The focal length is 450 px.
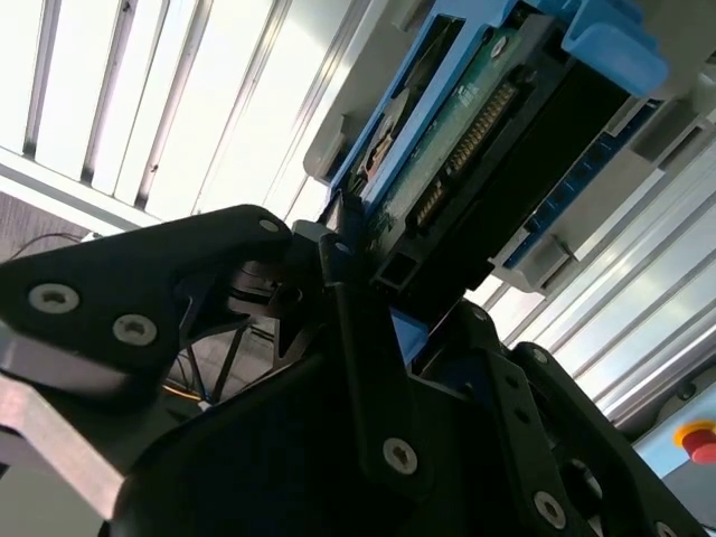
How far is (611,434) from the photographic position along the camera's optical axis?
0.099 meters

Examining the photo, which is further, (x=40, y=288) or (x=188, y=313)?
(x=188, y=313)

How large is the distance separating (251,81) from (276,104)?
0.021m

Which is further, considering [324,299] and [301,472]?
[324,299]

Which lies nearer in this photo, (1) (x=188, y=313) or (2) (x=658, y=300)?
(1) (x=188, y=313)

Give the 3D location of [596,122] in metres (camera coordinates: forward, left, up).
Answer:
(0.095, -0.052, 0.031)

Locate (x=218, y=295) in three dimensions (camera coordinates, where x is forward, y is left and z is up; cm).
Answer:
(10.2, 3.1, -0.7)

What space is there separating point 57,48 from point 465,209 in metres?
0.298

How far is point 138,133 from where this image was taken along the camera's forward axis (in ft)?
0.992

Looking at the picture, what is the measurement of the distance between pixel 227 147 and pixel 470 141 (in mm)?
239

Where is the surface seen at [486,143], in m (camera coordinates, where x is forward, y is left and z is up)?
(0.100, -0.030, 0.028)

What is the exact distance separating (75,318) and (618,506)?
0.102 m

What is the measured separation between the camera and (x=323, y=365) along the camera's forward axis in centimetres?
8.4

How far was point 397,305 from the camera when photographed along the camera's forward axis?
0.118 m

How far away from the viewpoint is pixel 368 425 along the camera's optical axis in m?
0.066

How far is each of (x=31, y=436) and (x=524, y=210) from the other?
4.07 inches

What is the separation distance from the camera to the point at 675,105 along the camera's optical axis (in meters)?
0.267

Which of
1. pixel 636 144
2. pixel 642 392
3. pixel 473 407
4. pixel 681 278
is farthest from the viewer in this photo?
pixel 642 392

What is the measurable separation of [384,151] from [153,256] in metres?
0.109

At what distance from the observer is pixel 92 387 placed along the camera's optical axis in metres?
0.062

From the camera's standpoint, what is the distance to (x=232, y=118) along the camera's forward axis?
0.967 feet

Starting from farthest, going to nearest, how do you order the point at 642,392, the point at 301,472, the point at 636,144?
the point at 642,392 → the point at 636,144 → the point at 301,472

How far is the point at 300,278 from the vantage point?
11.0 centimetres
